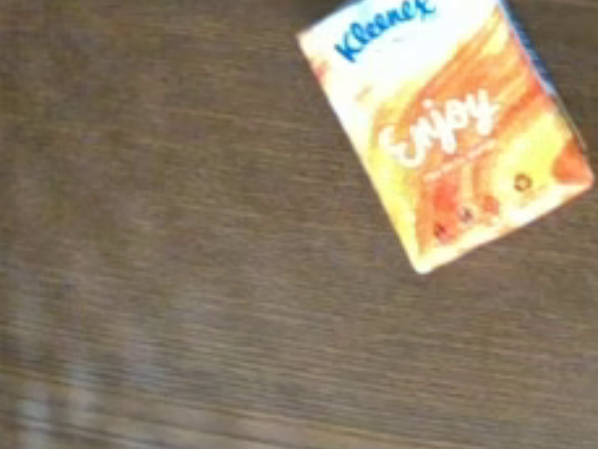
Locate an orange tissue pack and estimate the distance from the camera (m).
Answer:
[447,105], 0.223 m

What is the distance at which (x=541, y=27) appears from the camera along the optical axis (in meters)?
0.239

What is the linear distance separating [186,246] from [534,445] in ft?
0.419

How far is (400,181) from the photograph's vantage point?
0.227 m

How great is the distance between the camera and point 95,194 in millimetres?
296

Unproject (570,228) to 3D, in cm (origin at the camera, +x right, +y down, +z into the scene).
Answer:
(7.9, 0.1, 23.9)

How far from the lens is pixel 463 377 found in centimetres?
25.3

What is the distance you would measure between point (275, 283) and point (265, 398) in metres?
0.038

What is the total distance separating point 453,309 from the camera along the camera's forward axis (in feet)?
0.831

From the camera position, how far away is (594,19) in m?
0.233

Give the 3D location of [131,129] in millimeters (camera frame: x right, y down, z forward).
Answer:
(-53, -31, 289)

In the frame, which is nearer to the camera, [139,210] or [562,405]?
[562,405]

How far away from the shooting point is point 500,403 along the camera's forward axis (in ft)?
0.819

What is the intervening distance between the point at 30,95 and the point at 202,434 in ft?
0.420

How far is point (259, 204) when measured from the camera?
0.275 meters

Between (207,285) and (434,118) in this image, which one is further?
(207,285)

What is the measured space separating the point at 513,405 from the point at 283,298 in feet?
0.262

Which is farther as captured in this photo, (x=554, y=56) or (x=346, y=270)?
(x=346, y=270)
